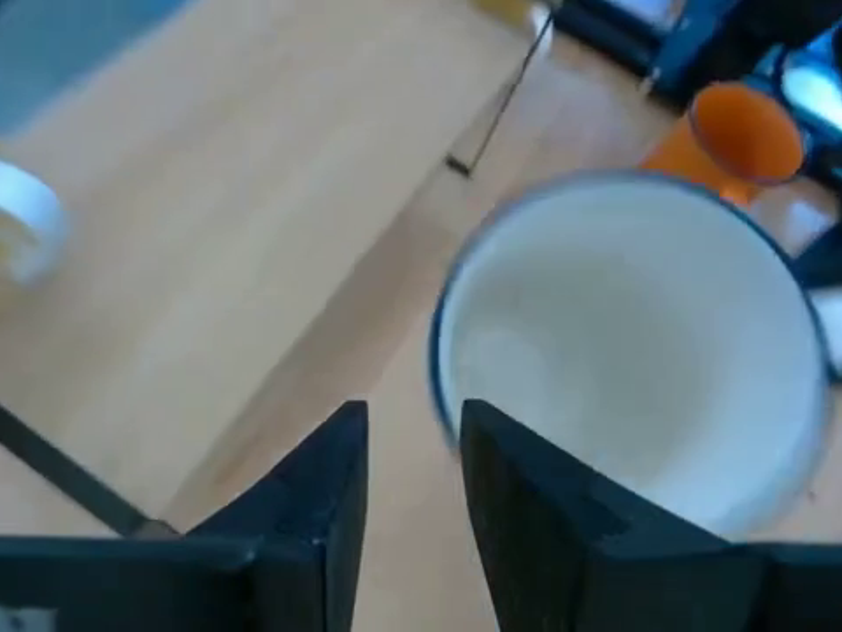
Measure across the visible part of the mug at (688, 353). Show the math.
Physical span ≈ 8.6 cm
Endpoints: (451, 272), (826, 400)
Apparent span = sqrt((826 - 451)^2 + (400 - 272)^2) = 396 px
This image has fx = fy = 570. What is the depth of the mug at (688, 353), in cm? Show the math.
Distance = focal length * physical span / apparent span = 570 * 8.6 / 396 = 12.4 cm
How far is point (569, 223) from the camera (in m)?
0.129
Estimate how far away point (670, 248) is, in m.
0.130
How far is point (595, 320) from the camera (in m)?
0.134
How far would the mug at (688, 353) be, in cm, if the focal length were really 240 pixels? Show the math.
Distance = focal length * physical span / apparent span = 240 * 8.6 / 396 = 5.2 cm
